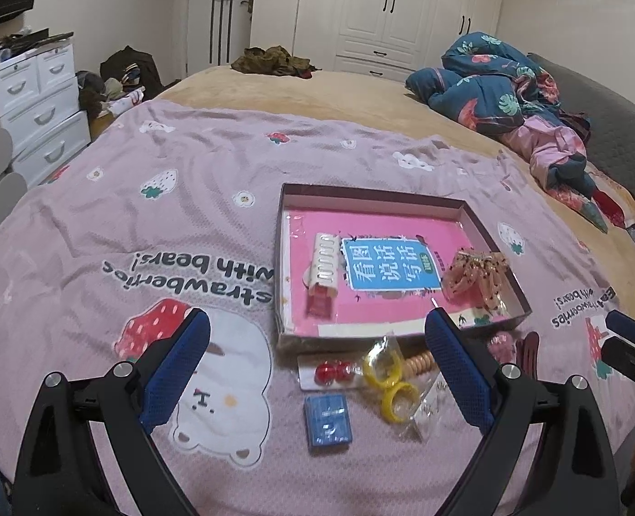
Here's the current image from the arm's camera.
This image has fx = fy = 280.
**Question:** Could you estimate how far the point at (520,203) is from the camera?
**Answer:** The camera is 20.3 in from the point at (520,203).

**Question:** i need the depth for the shallow box at (476,221)
It may not be in the frame, in which case answer NOT_FOUND.
**Answer:** Around 15.5 in.

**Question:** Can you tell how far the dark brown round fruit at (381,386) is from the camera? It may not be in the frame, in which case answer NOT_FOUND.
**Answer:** NOT_FOUND

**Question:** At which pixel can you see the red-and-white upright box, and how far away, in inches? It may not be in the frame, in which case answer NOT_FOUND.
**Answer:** NOT_FOUND

**Question:** Locate any bag and estimate the distance from the camera (inches). It may not be in the frame, in which case answer NOT_FOUND.
**Answer:** (391,380), 8.4 in

